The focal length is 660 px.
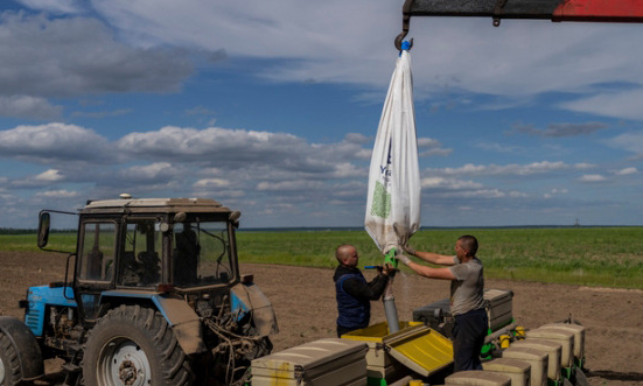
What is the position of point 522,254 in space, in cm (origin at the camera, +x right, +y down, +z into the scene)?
(1333, 411, 4364)

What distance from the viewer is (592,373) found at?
992 centimetres

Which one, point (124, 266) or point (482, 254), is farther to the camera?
point (482, 254)

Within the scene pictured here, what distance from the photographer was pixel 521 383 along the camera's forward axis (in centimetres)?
617

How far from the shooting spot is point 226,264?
25.2 feet

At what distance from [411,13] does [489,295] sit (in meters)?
4.53

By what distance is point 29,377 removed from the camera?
7.67m

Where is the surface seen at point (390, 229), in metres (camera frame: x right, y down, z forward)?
(0.67, 0.35, 6.41)

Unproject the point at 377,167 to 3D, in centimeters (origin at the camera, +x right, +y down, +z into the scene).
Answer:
(56, -25, 651)

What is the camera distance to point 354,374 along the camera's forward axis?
5648 millimetres

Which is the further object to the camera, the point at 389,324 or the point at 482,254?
the point at 482,254

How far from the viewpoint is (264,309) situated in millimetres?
7535

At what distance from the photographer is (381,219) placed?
6.45 meters

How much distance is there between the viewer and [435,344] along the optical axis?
23.0 feet

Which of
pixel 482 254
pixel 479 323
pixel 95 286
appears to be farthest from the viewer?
pixel 482 254

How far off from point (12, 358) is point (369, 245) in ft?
173

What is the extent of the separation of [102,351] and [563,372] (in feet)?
17.5

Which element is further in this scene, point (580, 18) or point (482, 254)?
point (482, 254)

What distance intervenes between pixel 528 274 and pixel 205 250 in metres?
18.5

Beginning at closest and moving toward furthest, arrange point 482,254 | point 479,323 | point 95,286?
point 479,323
point 95,286
point 482,254

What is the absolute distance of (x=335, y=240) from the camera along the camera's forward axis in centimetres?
7641

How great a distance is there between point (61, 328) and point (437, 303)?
16.1 feet

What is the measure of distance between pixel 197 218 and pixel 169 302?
3.42ft
